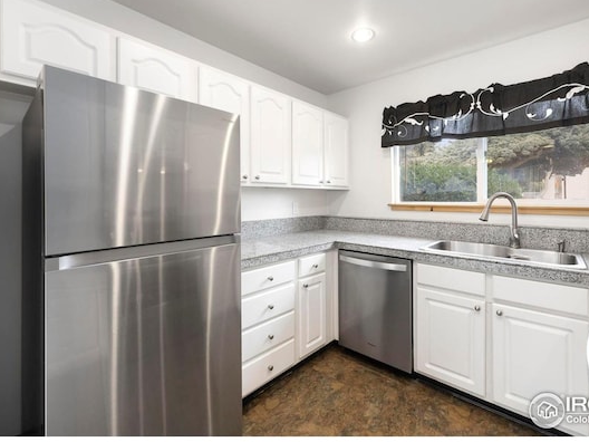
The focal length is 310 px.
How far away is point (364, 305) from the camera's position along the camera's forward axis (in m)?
2.25

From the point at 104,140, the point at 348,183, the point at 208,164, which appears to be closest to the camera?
the point at 104,140

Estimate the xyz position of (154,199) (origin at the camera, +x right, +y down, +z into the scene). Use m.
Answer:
(-0.54, -0.09, 1.21)

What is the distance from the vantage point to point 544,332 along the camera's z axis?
59.6 inches

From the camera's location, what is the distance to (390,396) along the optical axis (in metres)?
1.91

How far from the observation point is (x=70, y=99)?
1035 millimetres

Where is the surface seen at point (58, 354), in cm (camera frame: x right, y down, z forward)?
(-75, 43, 104)

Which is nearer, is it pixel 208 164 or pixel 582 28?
pixel 208 164

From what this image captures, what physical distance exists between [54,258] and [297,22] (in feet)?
6.00

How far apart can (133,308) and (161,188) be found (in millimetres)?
459

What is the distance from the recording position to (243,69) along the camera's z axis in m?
2.47

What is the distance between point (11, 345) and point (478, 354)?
240cm

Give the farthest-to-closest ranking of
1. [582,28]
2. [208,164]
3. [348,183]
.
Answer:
1. [348,183]
2. [582,28]
3. [208,164]

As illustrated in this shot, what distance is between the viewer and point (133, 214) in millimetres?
1161

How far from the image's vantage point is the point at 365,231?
2.93m

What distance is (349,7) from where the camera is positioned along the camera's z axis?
1.74 metres

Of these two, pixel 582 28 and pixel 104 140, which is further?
pixel 582 28

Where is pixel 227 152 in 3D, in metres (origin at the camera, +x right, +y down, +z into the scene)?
(-0.31, -0.32, 1.44)

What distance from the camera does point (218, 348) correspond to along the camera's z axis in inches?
56.5

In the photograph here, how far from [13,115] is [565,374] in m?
2.93

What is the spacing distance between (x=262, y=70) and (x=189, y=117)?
5.18ft

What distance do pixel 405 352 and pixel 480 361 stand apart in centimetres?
45

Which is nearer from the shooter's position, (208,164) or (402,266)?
(208,164)
